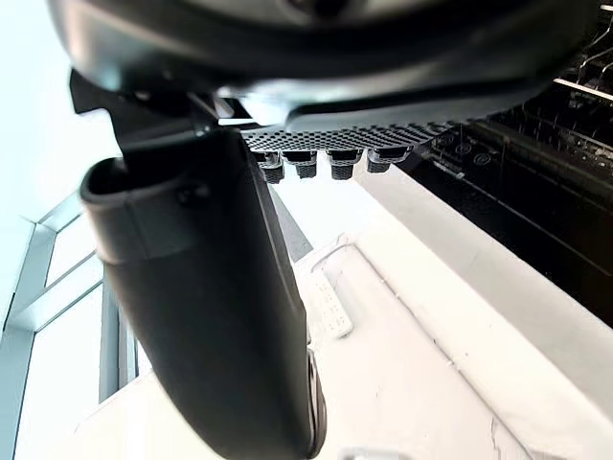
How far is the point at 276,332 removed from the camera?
0.208 feet

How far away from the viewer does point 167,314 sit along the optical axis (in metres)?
0.052

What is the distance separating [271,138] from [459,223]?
0.208 m

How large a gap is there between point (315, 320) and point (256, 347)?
80.5 cm

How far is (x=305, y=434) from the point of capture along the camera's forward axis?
7.5 centimetres

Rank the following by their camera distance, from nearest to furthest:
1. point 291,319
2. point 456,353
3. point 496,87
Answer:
point 496,87 → point 291,319 → point 456,353

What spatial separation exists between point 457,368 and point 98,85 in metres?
0.720

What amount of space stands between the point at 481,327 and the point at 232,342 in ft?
0.861

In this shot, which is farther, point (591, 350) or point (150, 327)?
point (591, 350)

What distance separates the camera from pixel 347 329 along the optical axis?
2.566 feet

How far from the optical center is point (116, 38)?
0.134 feet

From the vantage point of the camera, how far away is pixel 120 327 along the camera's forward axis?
1669mm

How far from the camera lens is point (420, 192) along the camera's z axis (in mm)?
277

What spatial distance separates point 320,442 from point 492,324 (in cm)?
19.4

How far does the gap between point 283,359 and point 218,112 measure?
56mm

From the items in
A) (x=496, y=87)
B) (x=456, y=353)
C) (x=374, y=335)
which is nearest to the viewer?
(x=496, y=87)

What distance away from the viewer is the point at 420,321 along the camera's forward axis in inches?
25.54

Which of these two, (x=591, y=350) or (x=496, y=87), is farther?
(x=591, y=350)

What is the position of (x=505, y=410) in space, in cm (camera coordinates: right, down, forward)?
(29.1, 26.8, 43.7)

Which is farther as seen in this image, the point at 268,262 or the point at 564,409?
the point at 564,409

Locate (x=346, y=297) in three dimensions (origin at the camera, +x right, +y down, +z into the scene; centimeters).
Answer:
(9.8, 18.7, 84.7)

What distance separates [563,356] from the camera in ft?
0.562

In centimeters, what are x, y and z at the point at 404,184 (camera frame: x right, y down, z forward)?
(9.2, -4.9, 29.0)
